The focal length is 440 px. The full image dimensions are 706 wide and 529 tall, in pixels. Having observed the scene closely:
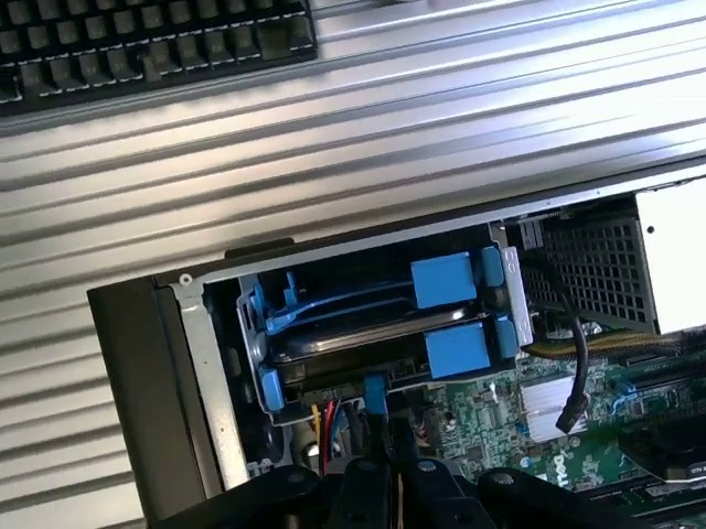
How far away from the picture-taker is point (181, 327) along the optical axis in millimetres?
171

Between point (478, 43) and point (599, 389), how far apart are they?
0.29 m

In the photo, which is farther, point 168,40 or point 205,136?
point 205,136

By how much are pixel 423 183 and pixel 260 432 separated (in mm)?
230

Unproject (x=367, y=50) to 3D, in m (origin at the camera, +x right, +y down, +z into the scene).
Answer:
(0.012, -0.173, 0.340)

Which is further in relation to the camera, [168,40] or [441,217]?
[168,40]

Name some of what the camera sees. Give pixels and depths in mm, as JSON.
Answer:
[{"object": "disk", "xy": [364, 330], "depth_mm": 199}, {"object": "black keyboard", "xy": [143, 45], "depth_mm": 303}]

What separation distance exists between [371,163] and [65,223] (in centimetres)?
24.3

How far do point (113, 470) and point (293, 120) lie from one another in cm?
31.4

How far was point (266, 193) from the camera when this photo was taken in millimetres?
341

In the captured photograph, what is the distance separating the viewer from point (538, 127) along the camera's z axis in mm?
351

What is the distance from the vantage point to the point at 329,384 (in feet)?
0.61

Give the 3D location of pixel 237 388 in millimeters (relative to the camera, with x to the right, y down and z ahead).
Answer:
(-48, 50, 181)

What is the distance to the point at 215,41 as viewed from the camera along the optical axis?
0.30 m

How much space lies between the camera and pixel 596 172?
35.5 centimetres

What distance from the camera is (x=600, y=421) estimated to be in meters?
0.34

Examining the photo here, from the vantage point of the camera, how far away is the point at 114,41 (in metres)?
0.30

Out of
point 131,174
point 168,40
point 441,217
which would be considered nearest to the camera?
point 441,217
